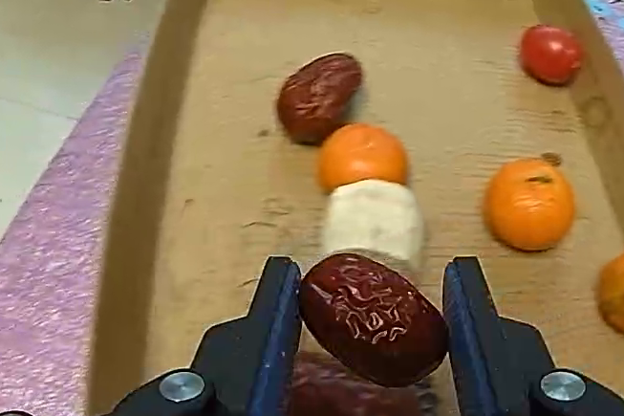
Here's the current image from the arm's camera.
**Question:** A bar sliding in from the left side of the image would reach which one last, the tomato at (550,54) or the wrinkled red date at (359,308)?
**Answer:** the tomato

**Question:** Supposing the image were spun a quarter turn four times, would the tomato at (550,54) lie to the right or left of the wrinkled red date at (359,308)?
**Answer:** right

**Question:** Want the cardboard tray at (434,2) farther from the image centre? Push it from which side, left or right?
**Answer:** left

